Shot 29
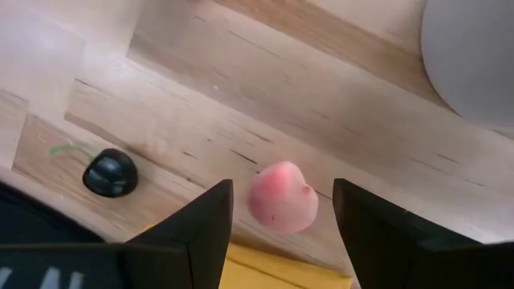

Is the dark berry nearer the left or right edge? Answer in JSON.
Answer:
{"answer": "left"}
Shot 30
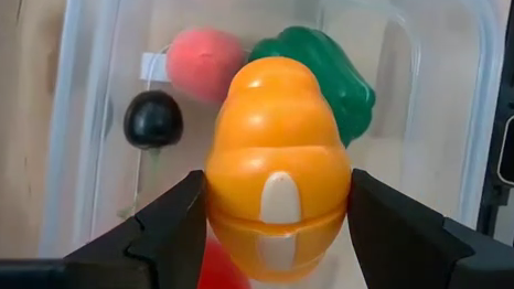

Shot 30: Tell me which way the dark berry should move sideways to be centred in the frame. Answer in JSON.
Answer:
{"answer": "right"}
